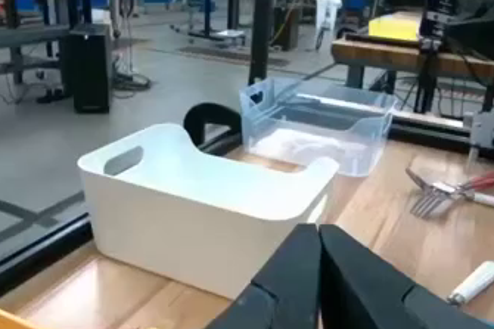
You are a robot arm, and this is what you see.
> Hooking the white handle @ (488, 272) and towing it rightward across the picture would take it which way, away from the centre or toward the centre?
away from the centre
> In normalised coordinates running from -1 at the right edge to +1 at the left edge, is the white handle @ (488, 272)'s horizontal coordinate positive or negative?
negative
